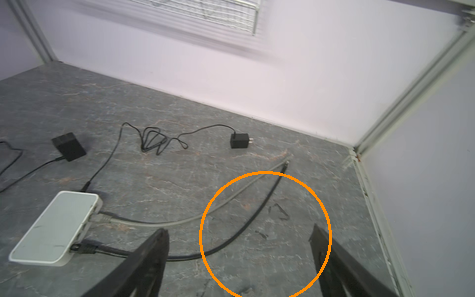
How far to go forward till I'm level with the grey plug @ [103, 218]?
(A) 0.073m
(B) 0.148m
B
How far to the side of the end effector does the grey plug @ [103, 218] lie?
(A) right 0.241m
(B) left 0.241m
B
